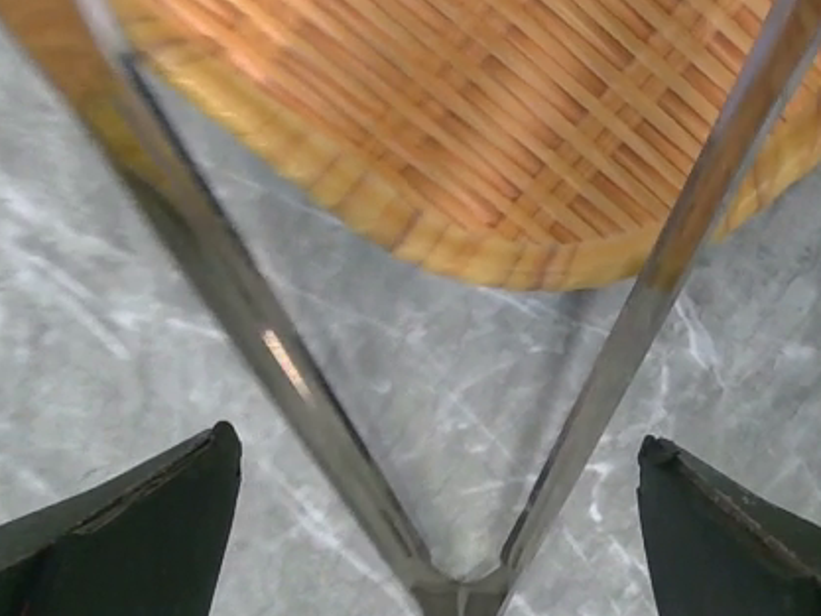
How far does the TCP still need to travel forward to reach the level of the orange woven tray at x=485, y=67? Roughly is fine. approximately 6 cm
